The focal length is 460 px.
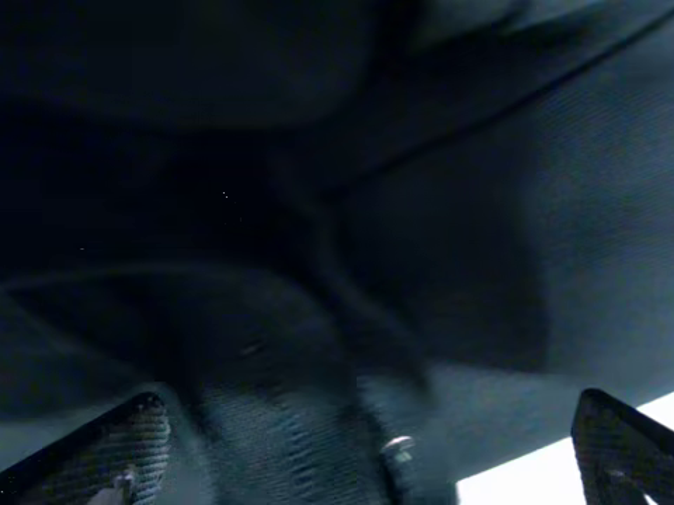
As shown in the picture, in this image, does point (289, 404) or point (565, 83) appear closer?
point (565, 83)

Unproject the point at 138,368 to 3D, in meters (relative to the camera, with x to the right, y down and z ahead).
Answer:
(-0.047, 0.028, 0.111)

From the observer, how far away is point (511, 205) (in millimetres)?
95

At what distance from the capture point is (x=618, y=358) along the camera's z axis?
10.7cm

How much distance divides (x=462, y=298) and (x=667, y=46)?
6.4 centimetres

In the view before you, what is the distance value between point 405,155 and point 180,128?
4.6 cm

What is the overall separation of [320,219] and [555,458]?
0.098 meters

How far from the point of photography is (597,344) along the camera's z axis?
0.105 metres

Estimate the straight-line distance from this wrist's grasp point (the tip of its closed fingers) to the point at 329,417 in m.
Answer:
0.022

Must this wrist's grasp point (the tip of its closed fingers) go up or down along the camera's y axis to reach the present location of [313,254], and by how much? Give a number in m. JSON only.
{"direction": "up", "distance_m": 0.033}

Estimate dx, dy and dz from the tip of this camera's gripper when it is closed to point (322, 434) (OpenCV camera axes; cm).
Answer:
(-0.8, 1.2, 2.1)

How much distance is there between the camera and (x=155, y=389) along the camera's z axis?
0.370 feet

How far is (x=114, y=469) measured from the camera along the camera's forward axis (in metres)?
0.079

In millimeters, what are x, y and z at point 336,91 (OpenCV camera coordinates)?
(0, -32, 90)

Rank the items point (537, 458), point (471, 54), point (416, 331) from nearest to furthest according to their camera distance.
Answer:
point (471, 54) → point (416, 331) → point (537, 458)

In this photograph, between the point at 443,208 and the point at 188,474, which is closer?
the point at 443,208

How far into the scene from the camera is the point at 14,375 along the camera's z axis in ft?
0.365

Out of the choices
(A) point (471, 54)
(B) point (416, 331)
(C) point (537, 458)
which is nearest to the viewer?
(A) point (471, 54)

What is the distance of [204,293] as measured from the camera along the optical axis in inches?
4.14

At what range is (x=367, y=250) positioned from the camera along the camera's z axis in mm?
101

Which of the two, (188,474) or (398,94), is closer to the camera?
(398,94)

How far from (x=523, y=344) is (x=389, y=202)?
1.86 inches

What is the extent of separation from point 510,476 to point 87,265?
127 mm

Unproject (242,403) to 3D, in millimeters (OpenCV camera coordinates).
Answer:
(-23, 37, 113)

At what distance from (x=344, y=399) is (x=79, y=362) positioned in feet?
0.210

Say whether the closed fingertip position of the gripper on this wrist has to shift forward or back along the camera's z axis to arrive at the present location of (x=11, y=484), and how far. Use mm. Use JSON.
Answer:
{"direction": "back", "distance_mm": 34}

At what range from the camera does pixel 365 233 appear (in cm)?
10.0
